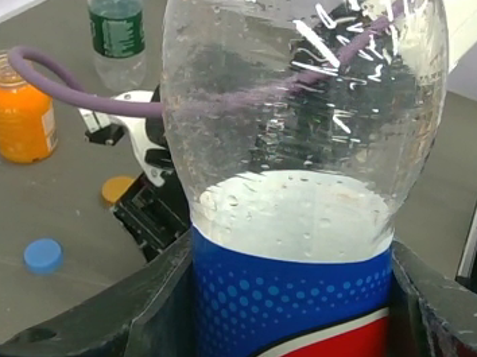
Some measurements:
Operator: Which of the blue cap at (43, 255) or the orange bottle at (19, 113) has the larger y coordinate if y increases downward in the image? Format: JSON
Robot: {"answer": "the blue cap"}
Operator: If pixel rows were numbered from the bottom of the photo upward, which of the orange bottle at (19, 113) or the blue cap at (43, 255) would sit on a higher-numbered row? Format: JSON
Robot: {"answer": "the orange bottle"}
